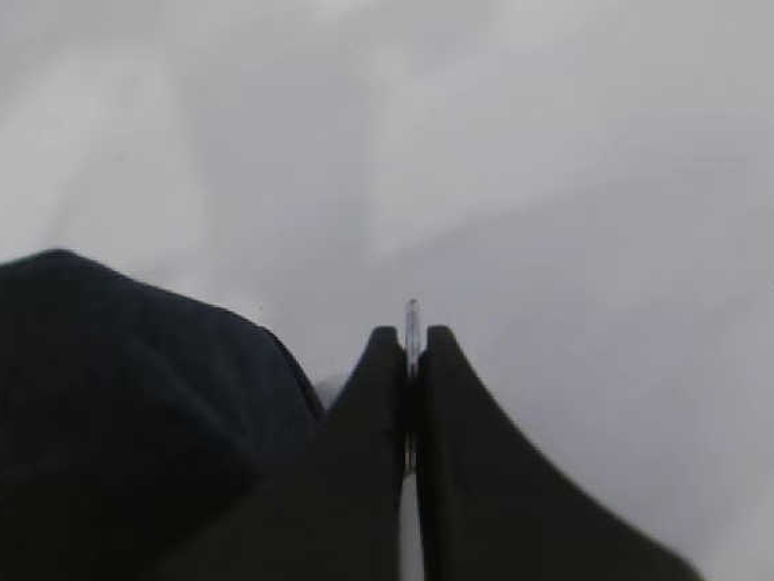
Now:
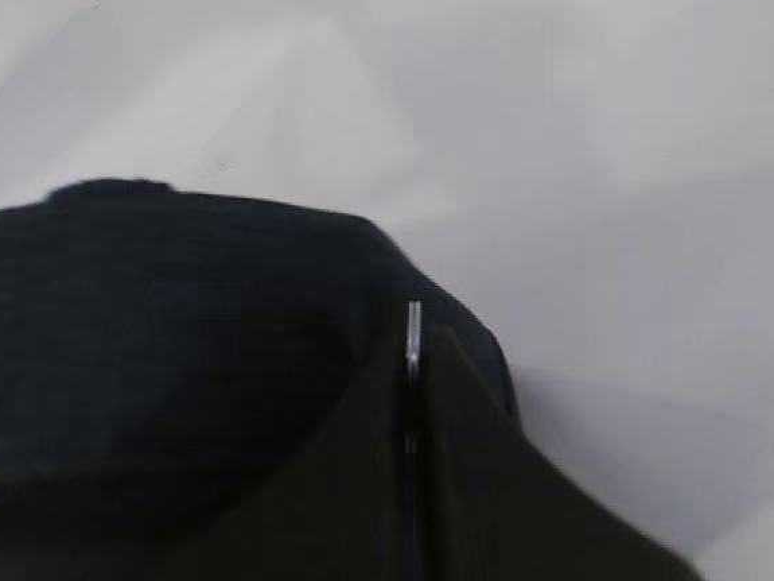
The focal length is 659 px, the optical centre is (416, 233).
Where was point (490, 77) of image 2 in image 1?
[379, 36]
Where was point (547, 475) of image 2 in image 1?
on the gripper
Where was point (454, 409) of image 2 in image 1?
on the gripper
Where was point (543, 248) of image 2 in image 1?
[445, 206]
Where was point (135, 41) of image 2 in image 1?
[1, 39]
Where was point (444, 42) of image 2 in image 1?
[329, 5]
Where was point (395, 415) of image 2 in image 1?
on the gripper
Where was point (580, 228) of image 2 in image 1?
[482, 181]
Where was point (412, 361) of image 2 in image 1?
on the gripper
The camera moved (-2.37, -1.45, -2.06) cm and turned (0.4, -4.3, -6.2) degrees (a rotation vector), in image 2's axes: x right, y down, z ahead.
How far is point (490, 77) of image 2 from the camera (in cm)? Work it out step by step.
In image 1: (379, 36)
Lens distortion: small
With the camera's turn undone = (379, 36) rotated by (-0.4, 4.3, 6.2) degrees = (450, 41)
Shift in x = 450 - 490 = -40 px
Pixels from centre = 450 - 416 = 34 px
Depth = (focal length * move right - pixels from centre * move ahead) / shift = (659 * (-2.37) - 34 * (-2.06)) / (-40) = (-1561.83 - (-70.04)) / (-40) = -1491.79 / (-40) = 37.3 cm
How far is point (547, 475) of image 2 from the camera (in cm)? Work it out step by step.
In image 1: it moves with the camera, so can't triangulate
Depth ≈ 7.4 cm
